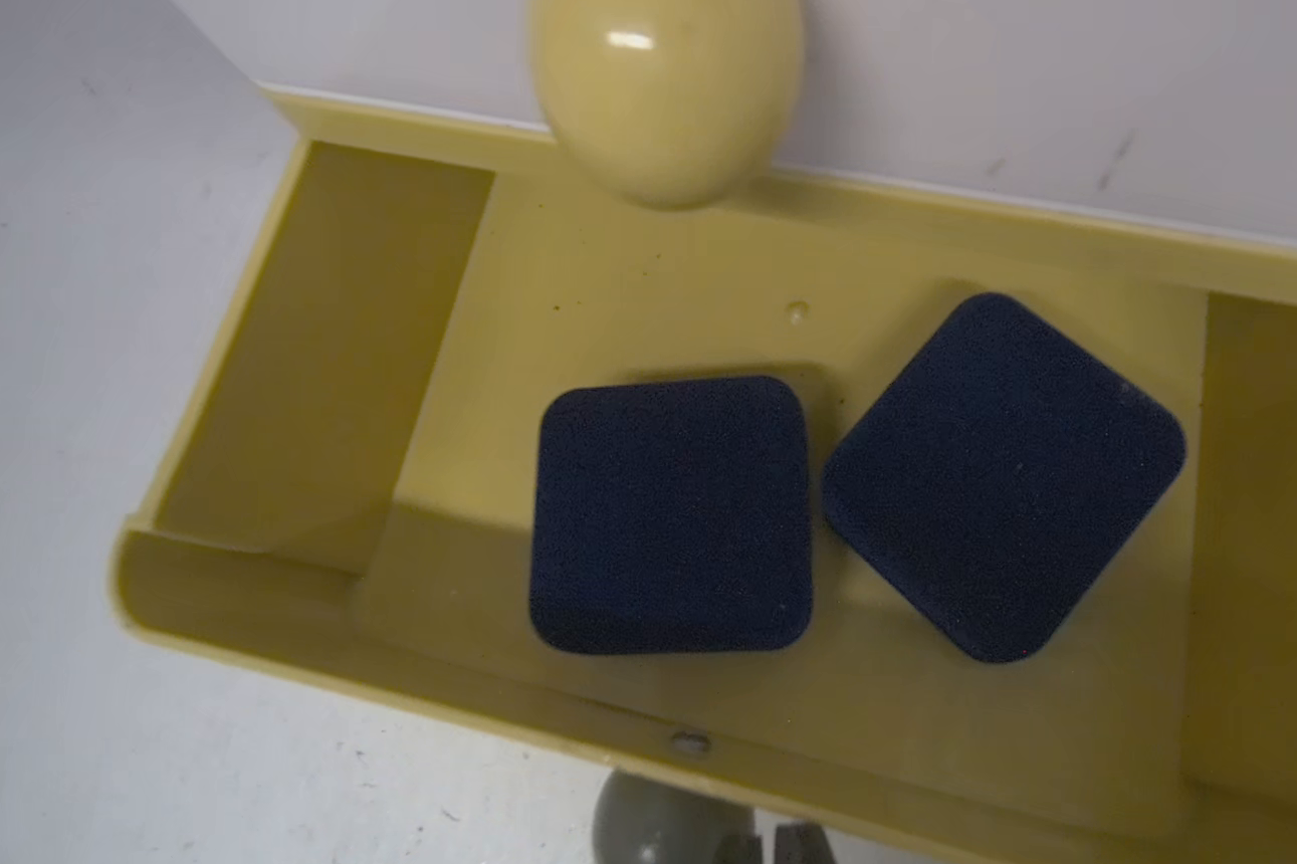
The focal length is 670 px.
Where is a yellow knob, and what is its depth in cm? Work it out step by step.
Pixel: (665, 11)
Edges: (529, 36), (802, 36)
Apparent size = 802 − 529 = 273 px
Real size ≈ 2.8 cm
Depth = focal length × real size ÷ apparent size = 670 × 2.8 ÷ 273 = 6.9 cm
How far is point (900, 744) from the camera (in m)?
0.15
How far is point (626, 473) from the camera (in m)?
0.15
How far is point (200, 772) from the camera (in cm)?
17.2
